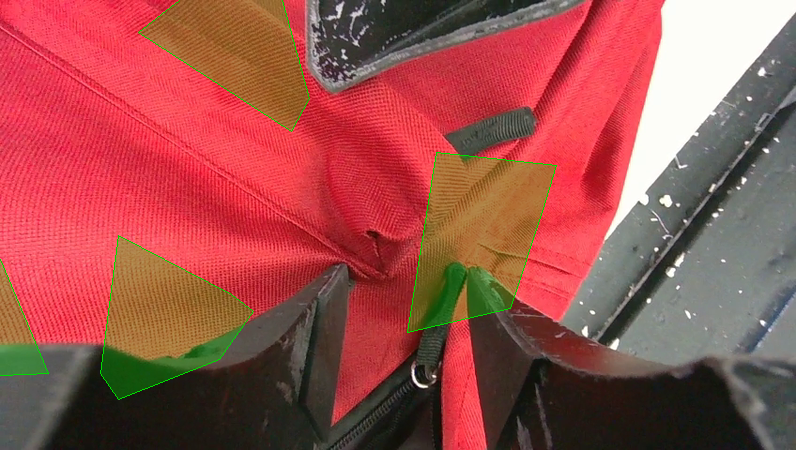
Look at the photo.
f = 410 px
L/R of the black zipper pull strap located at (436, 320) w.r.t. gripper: Right.
